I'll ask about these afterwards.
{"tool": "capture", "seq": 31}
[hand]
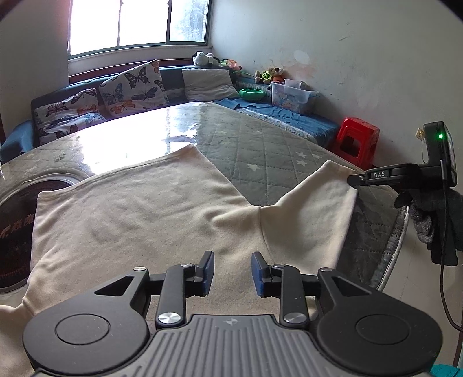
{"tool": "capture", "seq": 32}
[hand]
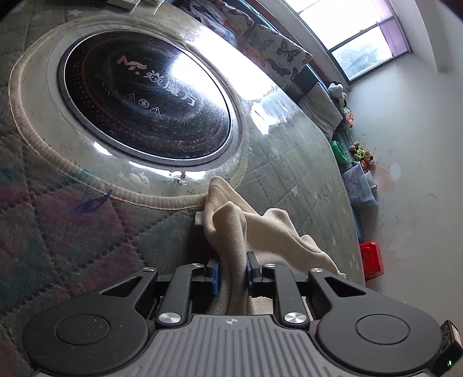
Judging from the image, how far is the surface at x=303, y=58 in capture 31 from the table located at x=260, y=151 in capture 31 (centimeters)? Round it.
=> 210 cm
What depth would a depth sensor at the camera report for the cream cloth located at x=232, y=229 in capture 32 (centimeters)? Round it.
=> 14 cm
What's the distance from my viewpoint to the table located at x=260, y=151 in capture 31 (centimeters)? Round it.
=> 41 cm
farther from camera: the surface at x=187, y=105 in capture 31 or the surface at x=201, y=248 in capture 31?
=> the surface at x=187, y=105 in capture 31
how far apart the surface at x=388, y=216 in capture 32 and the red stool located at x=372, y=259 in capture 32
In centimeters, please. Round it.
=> 61 cm
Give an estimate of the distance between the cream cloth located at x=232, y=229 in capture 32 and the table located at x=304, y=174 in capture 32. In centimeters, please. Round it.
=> 30 cm
